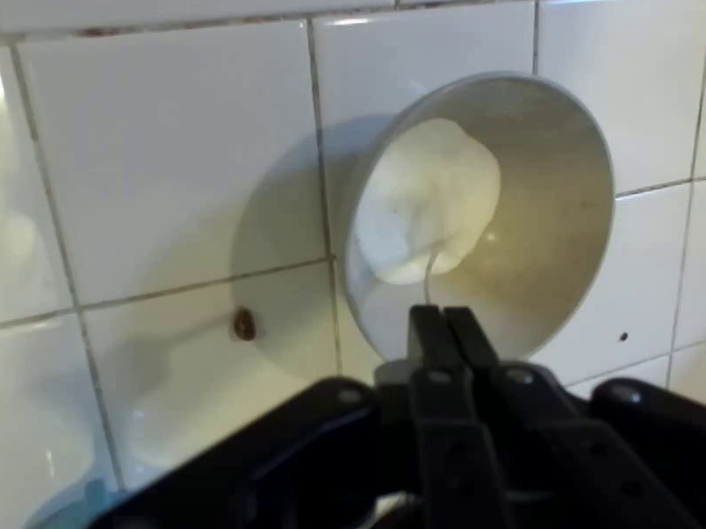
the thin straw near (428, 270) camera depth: 32.5 centimeters
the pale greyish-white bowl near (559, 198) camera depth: 30.2 centimeters
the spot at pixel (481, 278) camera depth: 32.6 centimeters
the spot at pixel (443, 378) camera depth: 12.8 centimeters
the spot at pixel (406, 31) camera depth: 28.1 centimeters
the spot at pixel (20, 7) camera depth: 22.1 centimeters
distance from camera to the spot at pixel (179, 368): 28.3 centimeters
